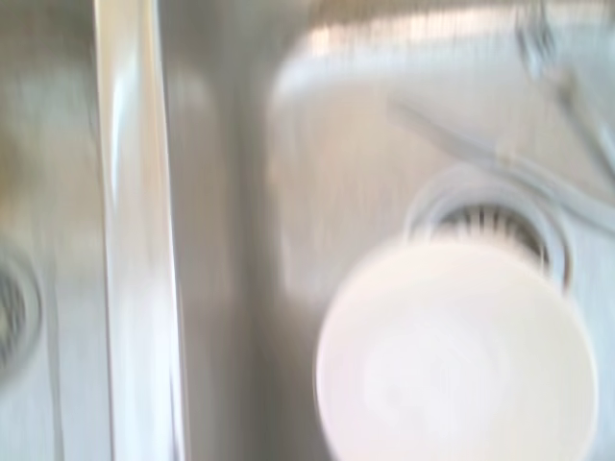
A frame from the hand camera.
1. Depth to the surface at <60, 69>, please. [m]
0.460
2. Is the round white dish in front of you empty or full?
The round white dish looks empty.
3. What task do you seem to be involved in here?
It looks like I am dealing with dishes in a kitchen sink.
4. distance from the drain near <489, 225> to the surface at <455, 94>? [m]
0.104
5. camera to the drain near <489, 225> distance pls
[m]
0.432
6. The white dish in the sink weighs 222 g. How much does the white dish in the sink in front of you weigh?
The white dish weighs 222 g.
7. how far away is the surface at <33, 429> from the camera in this shot
[m]
0.427
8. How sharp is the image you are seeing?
Quite blurry, and bright in places.
